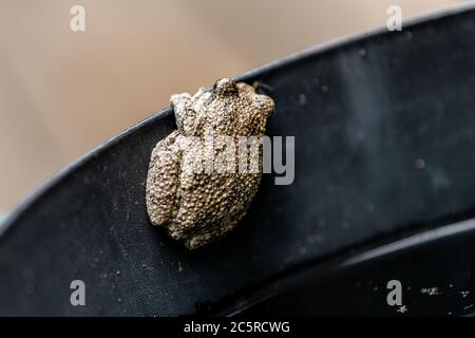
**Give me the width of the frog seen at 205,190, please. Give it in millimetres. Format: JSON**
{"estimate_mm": 25}

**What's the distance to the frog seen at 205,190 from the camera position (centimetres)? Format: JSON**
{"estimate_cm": 25.1}

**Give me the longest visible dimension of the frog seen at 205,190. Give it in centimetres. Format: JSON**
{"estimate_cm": 3.9}

